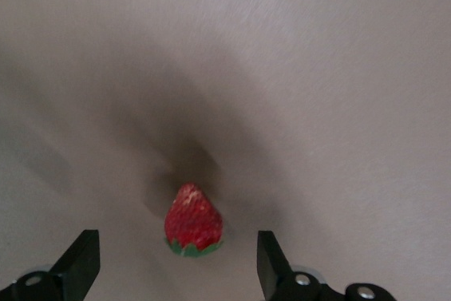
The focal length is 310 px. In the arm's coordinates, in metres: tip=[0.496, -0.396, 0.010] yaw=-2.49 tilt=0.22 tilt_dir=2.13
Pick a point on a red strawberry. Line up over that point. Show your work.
Red strawberry: at (192, 224)
Spot straight below the gripper: (178, 241)
Gap right in the image ≈ 0.009 m
Gap up in the image ≈ 0.016 m
Image right, in the arm's axes = (cos(yaw), sin(yaw)) = (cos(-2.49), sin(-2.49)) = (-0.795, -0.606)
Image up, in the arm's axes = (-sin(yaw), cos(yaw)) = (0.606, -0.795)
Move = gap right × image right + gap up × image up = 0.009 × (-0.795, -0.606) + 0.016 × (0.606, -0.795) = (0.003, -0.018) m
Goal = tip + move = (0.496, -0.396) + (0.003, -0.018) = (0.499, -0.414) m
Length of the move = √(0.003² + (-0.018)²) = 0.018 m
Lined up before moving (within 0.02 m)? 0.018 < 0.02, so yes
